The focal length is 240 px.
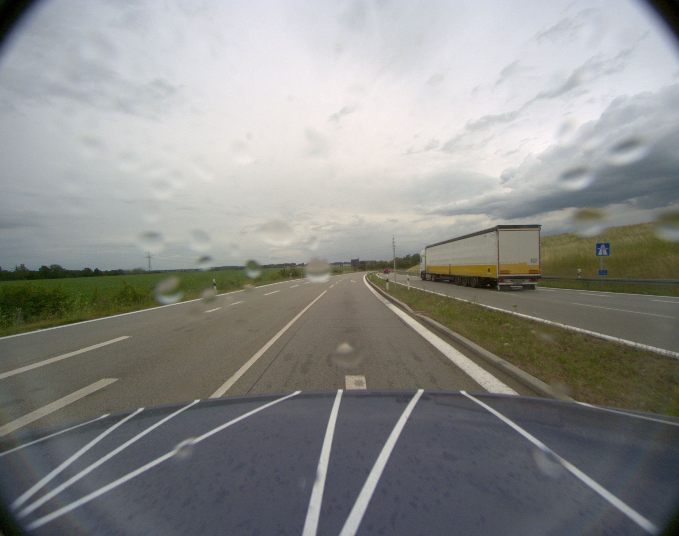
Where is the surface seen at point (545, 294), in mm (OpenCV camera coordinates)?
(11773, 1365, 13724)

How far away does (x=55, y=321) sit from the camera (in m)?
8.25

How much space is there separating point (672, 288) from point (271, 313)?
1889 cm

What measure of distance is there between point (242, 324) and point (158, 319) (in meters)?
3.70

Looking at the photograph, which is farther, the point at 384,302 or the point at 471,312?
the point at 384,302

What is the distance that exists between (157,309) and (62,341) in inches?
203

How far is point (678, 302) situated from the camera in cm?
993

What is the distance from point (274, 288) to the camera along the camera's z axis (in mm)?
21590

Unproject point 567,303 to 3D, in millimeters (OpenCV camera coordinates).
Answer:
(9743, 1415, 10258)

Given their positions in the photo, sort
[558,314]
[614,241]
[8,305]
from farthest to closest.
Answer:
[614,241], [8,305], [558,314]

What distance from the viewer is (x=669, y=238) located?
902 inches

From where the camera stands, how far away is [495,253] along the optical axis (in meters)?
14.7

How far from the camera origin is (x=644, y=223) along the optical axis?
37.0 meters

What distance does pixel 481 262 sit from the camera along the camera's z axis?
16220mm

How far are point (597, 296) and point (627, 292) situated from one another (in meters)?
2.78

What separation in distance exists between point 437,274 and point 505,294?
13.2m

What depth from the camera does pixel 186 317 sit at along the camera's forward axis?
8602mm

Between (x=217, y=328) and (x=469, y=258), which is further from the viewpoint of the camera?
(x=469, y=258)

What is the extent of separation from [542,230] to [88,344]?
1933cm

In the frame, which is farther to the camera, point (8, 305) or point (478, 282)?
point (478, 282)

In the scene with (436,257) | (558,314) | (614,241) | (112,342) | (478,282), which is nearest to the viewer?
(112,342)

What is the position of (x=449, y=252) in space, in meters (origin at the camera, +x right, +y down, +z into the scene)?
(9.78, -1.66, 21.54)

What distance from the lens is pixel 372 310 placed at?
9304 mm
